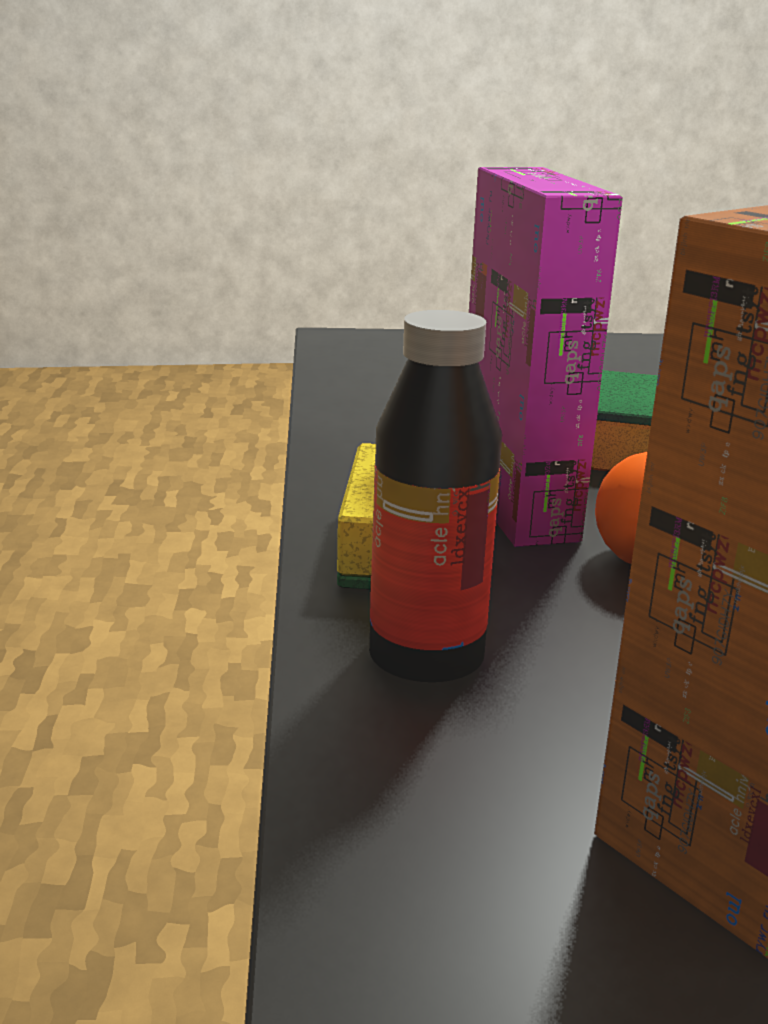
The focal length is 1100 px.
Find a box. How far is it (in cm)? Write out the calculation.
Position in the image: (543, 338)
Edge pixels: (526, 545), (551, 170)
Size in the image = sqrt((551 - 526)^2 + (545 - 170)^2) = 376 px
Physical size ≈ 18.8 cm
Depth = focal length * physical size / size in the image = 1100 * 18.8 / 376 = 55.0 cm
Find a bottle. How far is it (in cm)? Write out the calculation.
Position in the image: (435, 504)
Edge pixels: (426, 681), (445, 310)
Size in the image = sqrt((445 - 426)^2 + (681 - 310)^2) = 371 px
Physical size ≈ 14.5 cm
Depth = focal length * physical size / size in the image = 1100 * 14.5 / 371 = 43.0 cm
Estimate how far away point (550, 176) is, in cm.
54.3
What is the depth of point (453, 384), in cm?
39.8
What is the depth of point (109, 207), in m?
2.98
